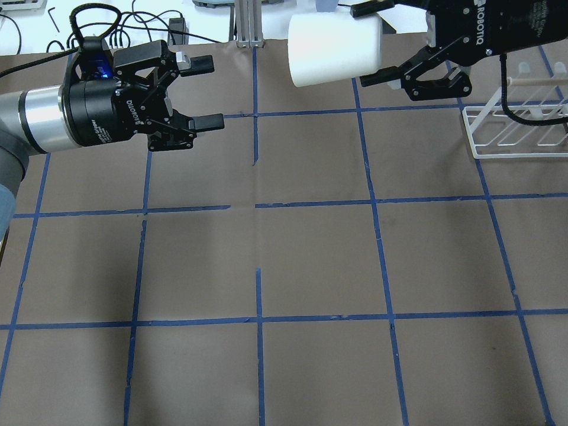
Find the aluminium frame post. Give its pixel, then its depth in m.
(249, 13), 0.973 m
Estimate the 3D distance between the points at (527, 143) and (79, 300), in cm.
100.5
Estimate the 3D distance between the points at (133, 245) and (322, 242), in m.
0.393
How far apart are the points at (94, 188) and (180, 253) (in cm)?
26.0
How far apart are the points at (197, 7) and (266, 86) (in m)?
0.433
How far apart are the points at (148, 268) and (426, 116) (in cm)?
70.7
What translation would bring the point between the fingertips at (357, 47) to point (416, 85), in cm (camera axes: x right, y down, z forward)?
6.3, 3.5, 0.8
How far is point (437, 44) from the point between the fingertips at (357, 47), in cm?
7.4
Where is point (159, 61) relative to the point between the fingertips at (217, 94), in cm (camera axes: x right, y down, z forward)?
-5.5, -1.5, -6.7
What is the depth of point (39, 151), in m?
0.485
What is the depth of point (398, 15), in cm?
120.0
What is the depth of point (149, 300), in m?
0.809
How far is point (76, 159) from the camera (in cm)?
95.8
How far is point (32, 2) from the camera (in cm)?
127.9
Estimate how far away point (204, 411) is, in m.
0.722
